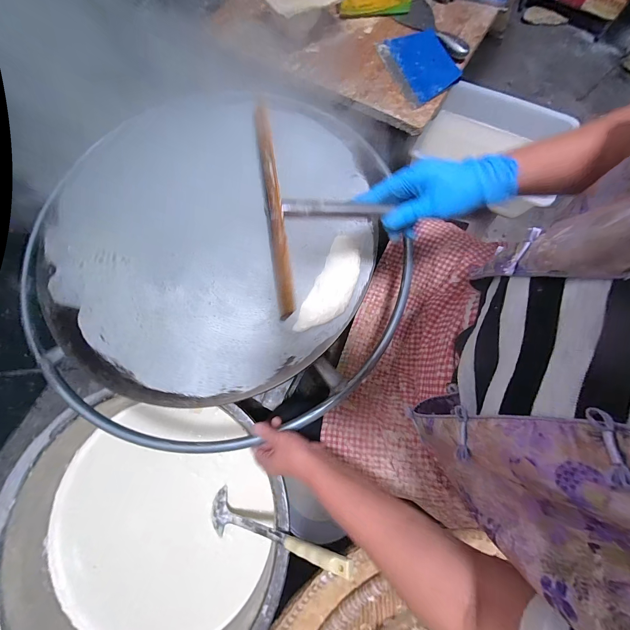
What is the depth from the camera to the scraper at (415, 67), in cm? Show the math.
Opposite edges: (385, 39), (427, 103)
Real size across the view ≈ 16.0 cm
Apparent size = √((427 − 385)² + (103 − 39)²) = 77 px
Focal length ≈ 290 px
Distance from the camera = focal length × real size / apparent size = 290 × 16.0 / 77 = 60.3 cm
